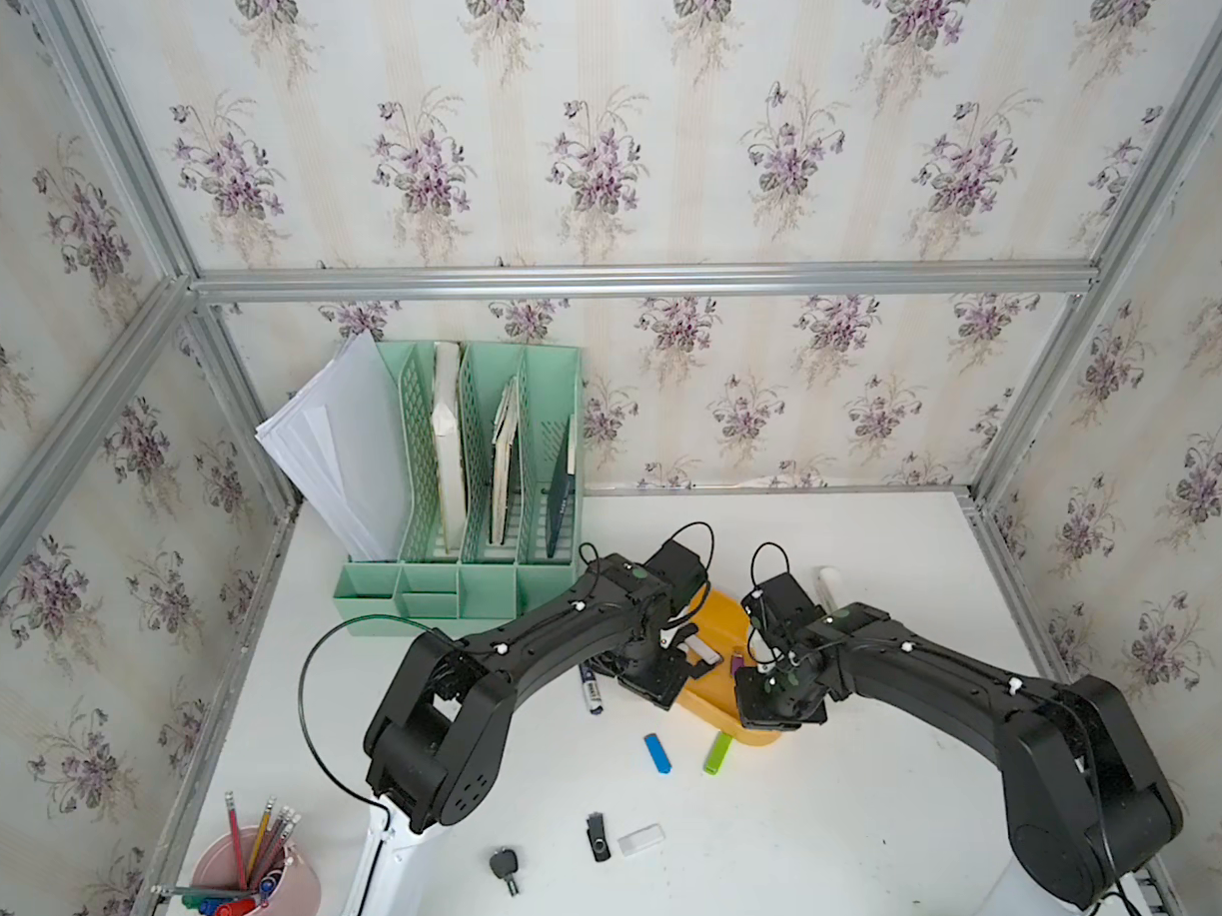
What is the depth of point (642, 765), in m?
0.929
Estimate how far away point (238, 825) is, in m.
0.750
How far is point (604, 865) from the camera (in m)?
0.848
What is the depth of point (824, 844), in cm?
86.4
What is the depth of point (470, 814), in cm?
58.1
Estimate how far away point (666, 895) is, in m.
0.827
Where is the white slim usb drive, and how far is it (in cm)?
(700, 823), 88.2 cm
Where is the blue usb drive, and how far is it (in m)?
(652, 741), 0.945 m
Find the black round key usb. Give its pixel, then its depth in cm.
(503, 864), 81.5 cm
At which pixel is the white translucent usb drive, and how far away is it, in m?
(644, 836), 0.867 m
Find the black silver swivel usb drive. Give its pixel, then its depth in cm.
(596, 825), 87.3 cm
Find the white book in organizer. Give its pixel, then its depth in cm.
(453, 525), 107.5 cm
